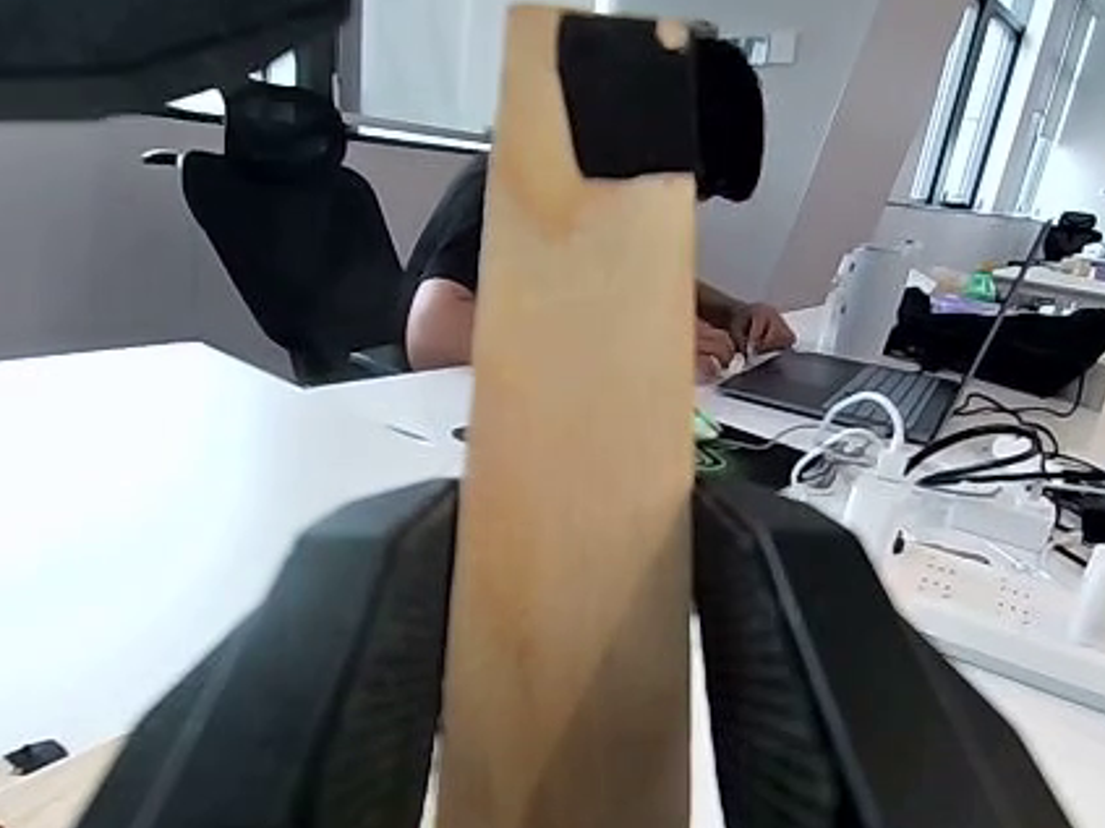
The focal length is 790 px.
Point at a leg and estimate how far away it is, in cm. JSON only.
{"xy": [581, 599], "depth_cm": 8.8}
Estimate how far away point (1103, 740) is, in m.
0.381
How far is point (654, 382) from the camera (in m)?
0.095
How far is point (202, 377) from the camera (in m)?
0.740
